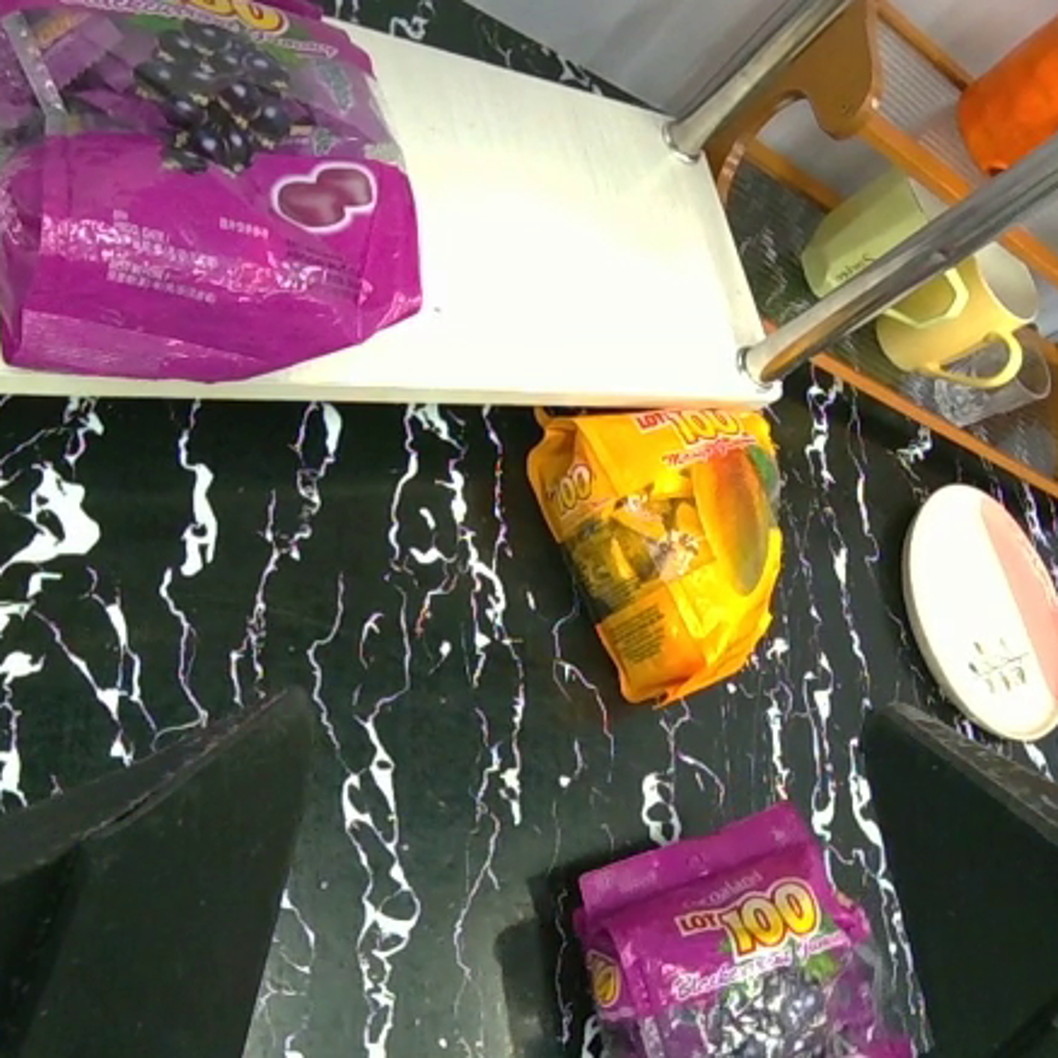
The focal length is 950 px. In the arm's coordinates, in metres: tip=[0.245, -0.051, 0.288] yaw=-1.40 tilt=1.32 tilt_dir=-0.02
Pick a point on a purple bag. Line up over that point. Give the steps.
Purple bag: at (184, 199)
Spot straight below the gripper: (173, 862)
Offset right in the image: about -0.060 m
Offset up in the image: about 0.186 m
Image right, in the arm's axes = (cos(yaw), sin(yaw)) = (cos(-1.40), sin(-1.40)) = (0.170, -0.985)
Image up, in the arm's axes = (-sin(yaw), cos(yaw)) = (0.985, 0.170)
Move = offset right * image right + offset up * image up = -0.060 * (0.170, -0.985) + 0.186 * (0.985, 0.170) = (0.173, 0.091) m
Goal = tip + move = (0.245, -0.051) + (0.173, 0.091) = (0.418, 0.040) m
Length of the move = sqrt(0.173^2 + 0.091^2) = 0.195 m
Lined up before the move (within 0.02 m)? 0.195 >= 0.02, so no
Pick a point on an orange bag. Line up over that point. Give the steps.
Orange bag: at (658, 501)
Spot straight below the gripper: (173, 862)
Offset right in the image: about 0.186 m
Offset up in the image: about 0.185 m
Image right, in the arm's axes = (cos(yaw), sin(yaw)) = (cos(-1.40), sin(-1.40)) = (0.170, -0.985)
Image up, in the arm's axes = (-sin(yaw), cos(yaw)) = (0.985, 0.170)
Move = offset right * image right + offset up * image up = 0.186 * (0.170, -0.985) + 0.185 * (0.985, 0.170) = (0.214, -0.152) m
Goal = tip + move = (0.245, -0.051) + (0.214, -0.152) = (0.459, -0.203) m
Length of the move = sqrt(0.214^2 + (-0.152)^2) = 0.262 m
Lined up before the move (within 0.02 m)? 0.262 >= 0.02, so no
